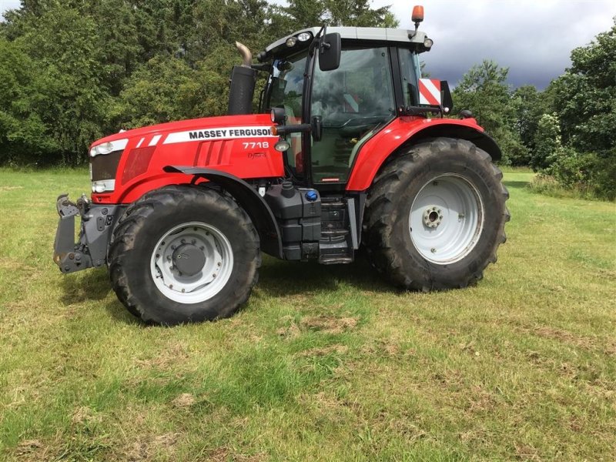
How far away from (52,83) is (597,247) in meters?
23.3

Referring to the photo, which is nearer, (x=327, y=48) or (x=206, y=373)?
(x=206, y=373)

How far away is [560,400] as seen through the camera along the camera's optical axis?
2500 mm

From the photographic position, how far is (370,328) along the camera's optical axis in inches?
136

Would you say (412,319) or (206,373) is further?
(412,319)

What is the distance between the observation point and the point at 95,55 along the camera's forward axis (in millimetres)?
24531

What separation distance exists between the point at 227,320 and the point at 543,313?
2.58m

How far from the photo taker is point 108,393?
2494 millimetres

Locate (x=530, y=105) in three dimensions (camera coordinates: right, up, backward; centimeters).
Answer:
(2880, 1622, -5884)

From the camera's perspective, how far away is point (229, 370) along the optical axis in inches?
109

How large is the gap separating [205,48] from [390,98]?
115 ft

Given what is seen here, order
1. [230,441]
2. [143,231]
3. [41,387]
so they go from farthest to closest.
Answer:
[143,231] > [41,387] > [230,441]

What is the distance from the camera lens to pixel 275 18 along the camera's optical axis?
3058 cm

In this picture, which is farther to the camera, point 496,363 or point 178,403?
point 496,363

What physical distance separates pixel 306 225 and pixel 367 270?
4.86 feet

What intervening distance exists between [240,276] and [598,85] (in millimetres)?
17589

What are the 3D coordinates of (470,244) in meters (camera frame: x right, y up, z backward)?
(1.61, -0.13, -4.52)

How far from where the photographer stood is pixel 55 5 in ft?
97.5

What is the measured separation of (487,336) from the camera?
10.7ft

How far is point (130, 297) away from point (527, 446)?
262 cm

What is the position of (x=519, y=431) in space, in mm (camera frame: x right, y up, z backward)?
(1038, -985, -2229)

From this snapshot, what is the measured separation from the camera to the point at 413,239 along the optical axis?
4.43m

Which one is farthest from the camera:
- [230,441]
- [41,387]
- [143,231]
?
[143,231]
